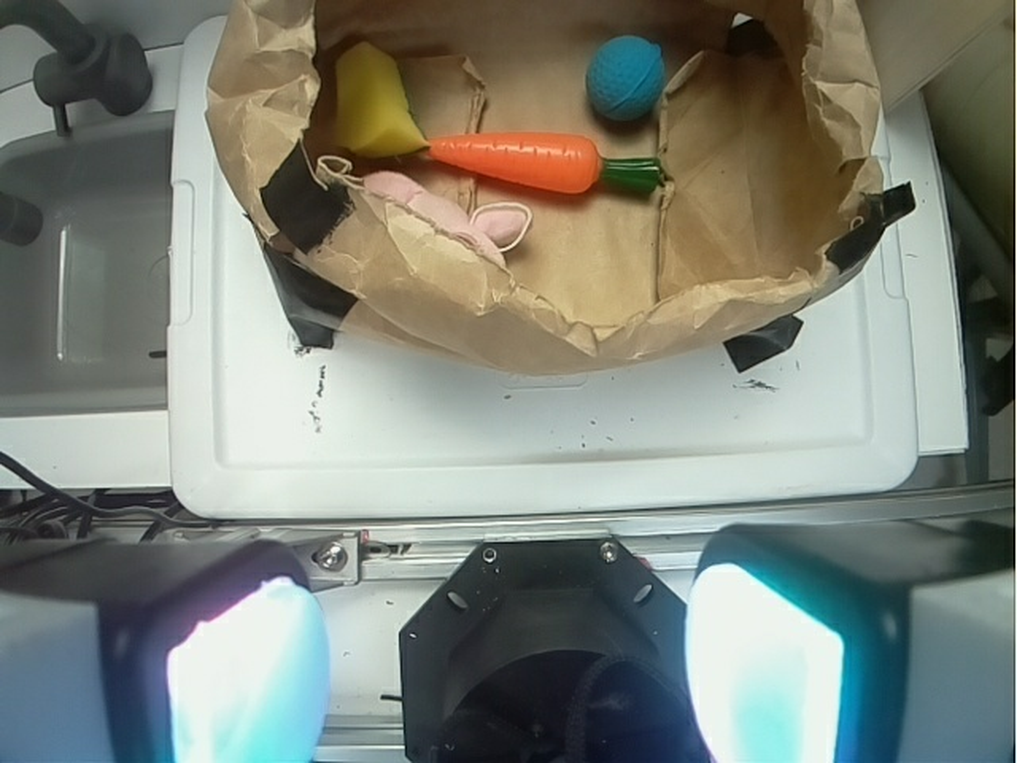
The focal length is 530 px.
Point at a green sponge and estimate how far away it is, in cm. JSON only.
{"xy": [369, 107], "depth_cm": 25.4}
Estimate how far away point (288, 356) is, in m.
0.280
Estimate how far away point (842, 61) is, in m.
0.180
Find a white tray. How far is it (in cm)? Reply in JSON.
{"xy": [539, 429], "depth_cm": 27.4}
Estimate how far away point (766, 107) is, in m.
0.268
